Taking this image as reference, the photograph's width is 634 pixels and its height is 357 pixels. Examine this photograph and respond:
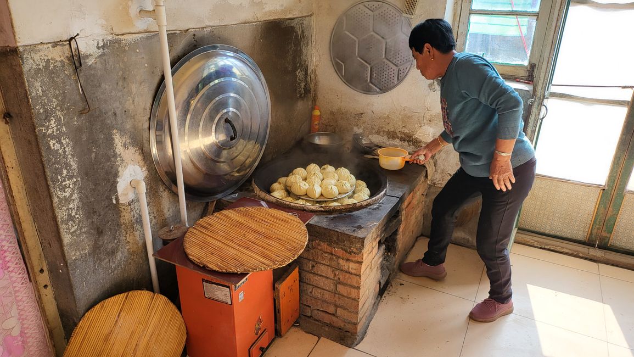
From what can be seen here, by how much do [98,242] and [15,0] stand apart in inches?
45.9

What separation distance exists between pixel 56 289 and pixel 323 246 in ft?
4.76

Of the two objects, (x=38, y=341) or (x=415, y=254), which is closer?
(x=38, y=341)

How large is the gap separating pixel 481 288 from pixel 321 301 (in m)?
1.31

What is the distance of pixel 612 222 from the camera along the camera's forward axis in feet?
12.1

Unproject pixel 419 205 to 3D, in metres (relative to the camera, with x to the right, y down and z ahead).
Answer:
(0.89, 0.24, 3.79)

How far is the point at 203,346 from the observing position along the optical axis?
8.32ft

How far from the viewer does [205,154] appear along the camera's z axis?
2.67m

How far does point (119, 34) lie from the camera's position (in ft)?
6.90

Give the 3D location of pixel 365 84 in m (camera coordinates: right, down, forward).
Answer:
(0.42, -0.80, 3.73)

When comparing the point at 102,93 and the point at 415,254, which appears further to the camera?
the point at 415,254

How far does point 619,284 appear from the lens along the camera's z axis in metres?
3.44

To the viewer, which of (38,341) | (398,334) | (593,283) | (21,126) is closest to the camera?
(21,126)

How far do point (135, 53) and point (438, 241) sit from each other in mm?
2422

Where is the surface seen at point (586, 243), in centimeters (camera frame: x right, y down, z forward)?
(238, 57, 384)

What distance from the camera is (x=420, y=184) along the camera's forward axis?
142 inches

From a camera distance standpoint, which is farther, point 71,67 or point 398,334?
point 398,334

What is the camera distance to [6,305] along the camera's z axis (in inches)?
80.0

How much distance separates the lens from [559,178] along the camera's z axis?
12.2 feet

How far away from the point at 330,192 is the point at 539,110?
172 cm

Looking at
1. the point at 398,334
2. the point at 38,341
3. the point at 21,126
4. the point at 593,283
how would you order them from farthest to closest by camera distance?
the point at 593,283 > the point at 398,334 > the point at 38,341 > the point at 21,126

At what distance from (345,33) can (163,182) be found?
6.55ft

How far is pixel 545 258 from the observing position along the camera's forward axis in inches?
147
